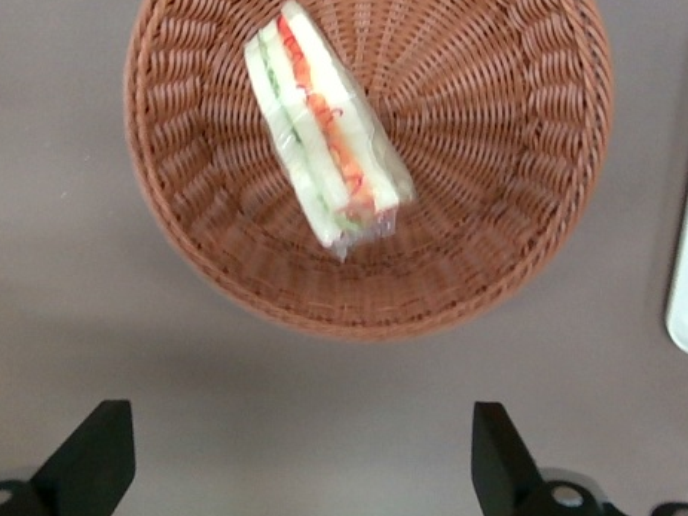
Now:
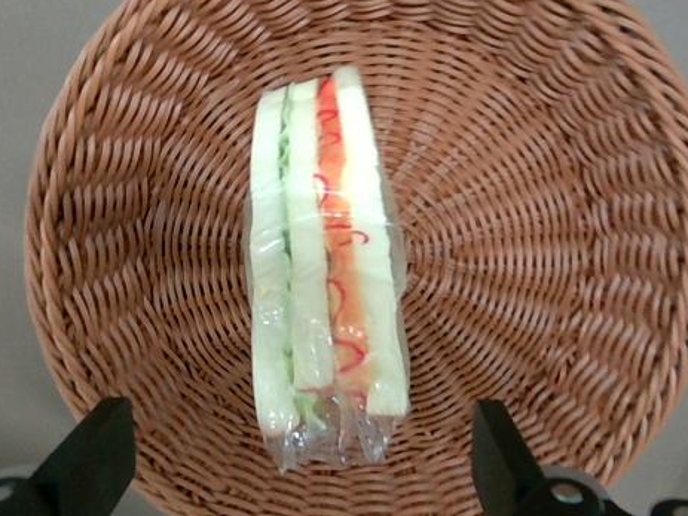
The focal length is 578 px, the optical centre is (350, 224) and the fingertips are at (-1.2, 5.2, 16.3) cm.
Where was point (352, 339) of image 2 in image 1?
[354, 173]
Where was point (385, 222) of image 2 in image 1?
[349, 96]
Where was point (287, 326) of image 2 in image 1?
[313, 182]
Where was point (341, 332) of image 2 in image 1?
[345, 172]
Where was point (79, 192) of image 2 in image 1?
[158, 126]
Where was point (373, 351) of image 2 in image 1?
[366, 174]
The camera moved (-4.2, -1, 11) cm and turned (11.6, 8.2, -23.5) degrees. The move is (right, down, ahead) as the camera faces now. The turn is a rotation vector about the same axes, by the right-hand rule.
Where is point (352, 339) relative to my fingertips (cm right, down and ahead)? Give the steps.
Match in image 1: (354, 173)
Lens distortion: small
With the camera's turn undone = (354, 173) rotated by (-11.6, -8.2, 23.5) degrees = (269, 276)
Shift in x = 269 − 352 = -83 px
Pixels from centre = 269 − 350 = -81 px
Depth = (focal length × move right − pixels from centre × move ahead) / shift = (578 × (-4.2) − (-81) × 11) / (-83) = (-2427.6 − (-891)) / (-83) = -1536.6 / (-83) = 18.5 cm
Right of the camera = (x − centre x) × depth / focal length = (352 − 350) × 18.5 / 578 = 0.1 cm
Down from the camera = (y − centre y) × depth / focal length = (339 − 224) × 18.5 / 578 = 3.7 cm
Offset = (right, down, depth) − fingertips = (0.1, 3.7, 18.5) − (-1.2, 5.2, 16.3) = (1.3, -1.5, 2.2) cm
If I closed now, would that point be between the fingertips? no
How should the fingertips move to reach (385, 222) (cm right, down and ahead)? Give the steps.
Match in image 1: (349, 96)
Lens distortion: small
With the camera's turn undone = (349, 96) rotated by (-11.6, -8.2, 23.5) degrees = (296, 205)
Shift in x = 296 − 385 = -89 px
Pixels from centre = 296 − 350 = -54 px
Depth = (focal length × move right − pixels from centre × move ahead) / shift = (578 × (-4.2) − (-54) × 11) / (-89) = (-2427.6 − (-594)) / (-89) = -1833.6 / (-89) = 20.6 cm
Right of the camera = (x − centre x) × depth / focal length = (385 − 350) × 20.6 / 578 = 1.2 cm
Down from the camera = (y − centre y) × depth / focal length = (222 − 224) × 20.6 / 578 = -0.1 cm
Offset = (right, down, depth) − fingertips = (1.2, -0.1, 20.6) − (-1.2, 5.2, 16.3) = (2.4, -5.3, 4.3) cm
If I closed now, would that point be between the fingertips? no
